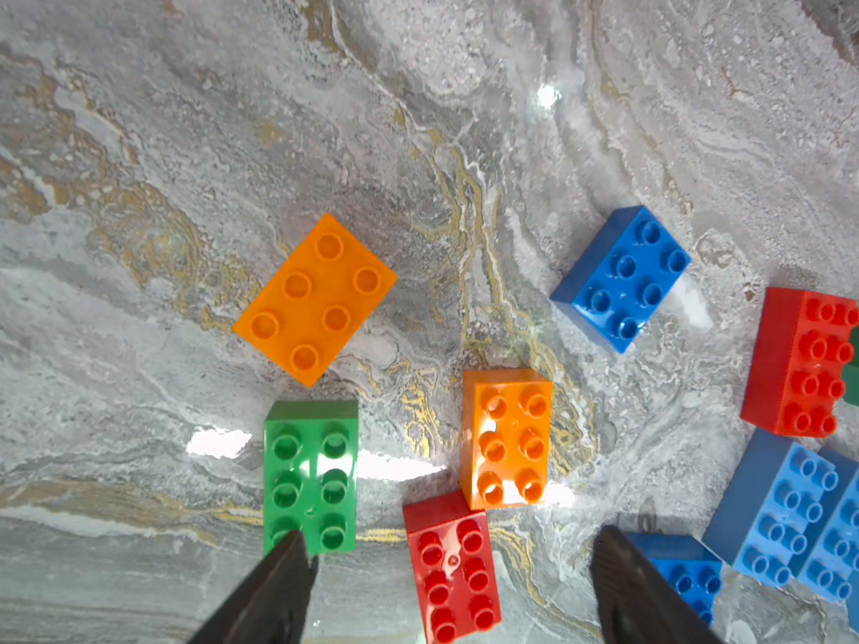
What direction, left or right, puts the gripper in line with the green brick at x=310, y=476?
I'd say left.
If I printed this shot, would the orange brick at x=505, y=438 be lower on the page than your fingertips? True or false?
False.
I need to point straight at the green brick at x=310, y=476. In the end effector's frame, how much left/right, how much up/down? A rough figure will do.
It's 5 centimeters left and 3 centimeters down in the gripper's frame.
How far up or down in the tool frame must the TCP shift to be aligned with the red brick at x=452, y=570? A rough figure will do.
The gripper's vertical error to the red brick at x=452, y=570, expressed in its own frame, is 7 centimeters down.
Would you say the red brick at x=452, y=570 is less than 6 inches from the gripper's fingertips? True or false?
True.
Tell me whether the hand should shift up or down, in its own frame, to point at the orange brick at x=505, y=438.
The gripper should go down.
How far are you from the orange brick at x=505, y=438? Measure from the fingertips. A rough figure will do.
About 7 centimeters.
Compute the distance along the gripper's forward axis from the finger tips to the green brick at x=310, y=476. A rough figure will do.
Approx. 4 centimeters.
